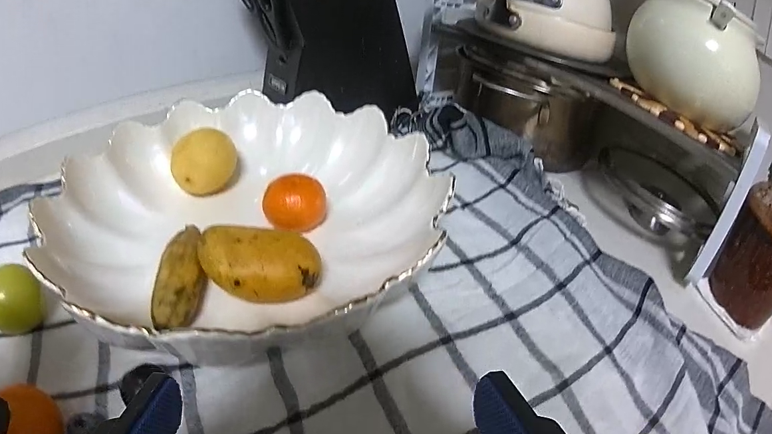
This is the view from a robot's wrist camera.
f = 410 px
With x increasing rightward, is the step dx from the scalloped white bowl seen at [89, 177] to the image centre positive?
Yes
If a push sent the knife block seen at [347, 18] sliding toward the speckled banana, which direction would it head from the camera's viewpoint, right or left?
Left
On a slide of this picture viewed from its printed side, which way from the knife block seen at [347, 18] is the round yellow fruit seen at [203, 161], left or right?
Left
